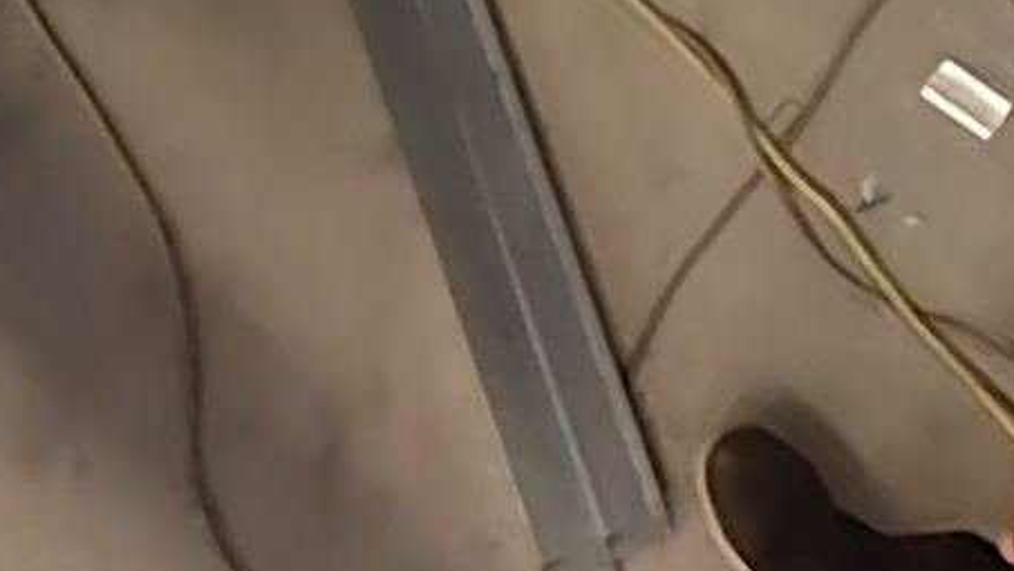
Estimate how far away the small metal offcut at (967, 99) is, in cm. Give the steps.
Edges: (930, 74), (1003, 126)
Physical size ≈ 8.4 cm
Apparent size = √((1003 − 930)² + (126 − 74)²) = 90 px
Focal length ≈ 1590 px
Distance from the camera = focal length × physical size ÷ apparent size = 1590 × 8.4 ÷ 90 = 148.4 cm
